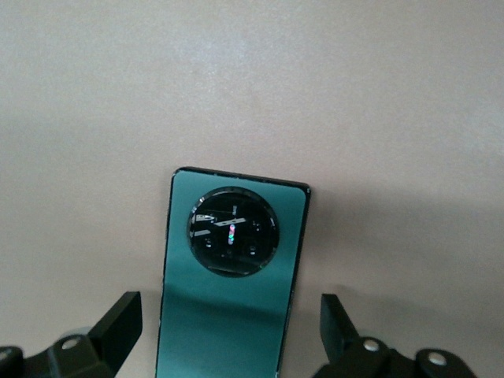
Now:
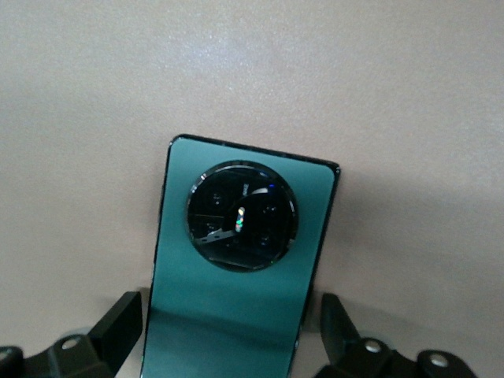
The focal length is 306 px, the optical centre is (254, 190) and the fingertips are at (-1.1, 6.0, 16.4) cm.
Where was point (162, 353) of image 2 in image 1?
[177, 331]
